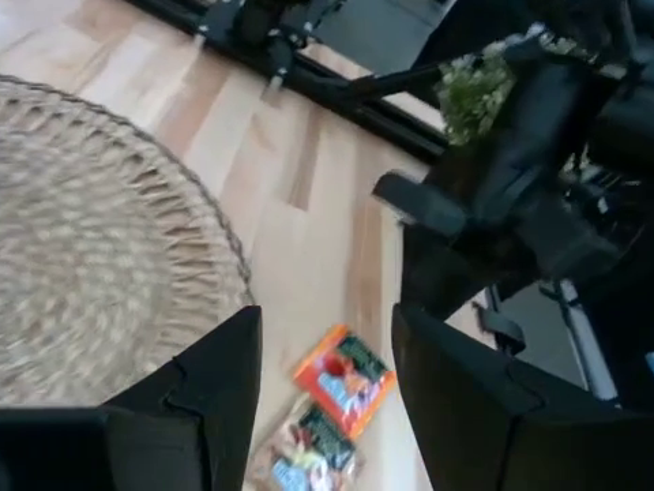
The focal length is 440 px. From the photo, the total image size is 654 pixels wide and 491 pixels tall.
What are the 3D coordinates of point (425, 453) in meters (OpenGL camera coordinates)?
(0.019, -0.041, -0.089)

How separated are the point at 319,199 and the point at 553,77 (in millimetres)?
240

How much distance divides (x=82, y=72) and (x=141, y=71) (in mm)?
63

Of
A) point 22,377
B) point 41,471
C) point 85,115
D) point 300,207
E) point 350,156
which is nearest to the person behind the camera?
point 41,471

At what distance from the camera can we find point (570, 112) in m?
0.303

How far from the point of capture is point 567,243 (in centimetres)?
28.5

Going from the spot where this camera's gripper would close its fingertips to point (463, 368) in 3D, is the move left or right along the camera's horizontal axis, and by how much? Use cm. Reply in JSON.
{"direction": "right", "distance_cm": 2.1}

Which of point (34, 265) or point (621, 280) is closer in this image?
point (34, 265)

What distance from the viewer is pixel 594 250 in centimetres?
28.4

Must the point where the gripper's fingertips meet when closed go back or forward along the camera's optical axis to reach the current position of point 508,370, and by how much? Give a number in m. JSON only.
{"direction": "back", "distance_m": 0.037}

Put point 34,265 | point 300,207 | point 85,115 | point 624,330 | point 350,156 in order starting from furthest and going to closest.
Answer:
point 624,330 → point 350,156 → point 300,207 → point 85,115 → point 34,265

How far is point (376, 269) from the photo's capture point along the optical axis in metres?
0.452

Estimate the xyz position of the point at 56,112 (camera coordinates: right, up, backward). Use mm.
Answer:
(-231, 114, -357)

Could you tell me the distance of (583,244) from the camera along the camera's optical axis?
0.925 ft

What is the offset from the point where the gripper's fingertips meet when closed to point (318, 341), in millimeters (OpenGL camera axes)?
(-9, -58, -248)

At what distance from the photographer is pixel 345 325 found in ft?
1.259

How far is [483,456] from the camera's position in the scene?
0.224ft

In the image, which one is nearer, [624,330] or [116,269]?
[116,269]

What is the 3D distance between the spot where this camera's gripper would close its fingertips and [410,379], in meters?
0.024

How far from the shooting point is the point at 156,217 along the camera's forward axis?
0.345 metres

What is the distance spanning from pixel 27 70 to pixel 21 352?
274 mm

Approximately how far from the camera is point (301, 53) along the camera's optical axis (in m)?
0.617

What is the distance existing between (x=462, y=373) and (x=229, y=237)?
0.318 meters

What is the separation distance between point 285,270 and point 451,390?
316 millimetres

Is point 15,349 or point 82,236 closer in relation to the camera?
point 15,349

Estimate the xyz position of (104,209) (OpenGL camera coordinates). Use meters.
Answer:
(-0.170, 0.028, -0.324)

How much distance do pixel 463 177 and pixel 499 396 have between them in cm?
28.6
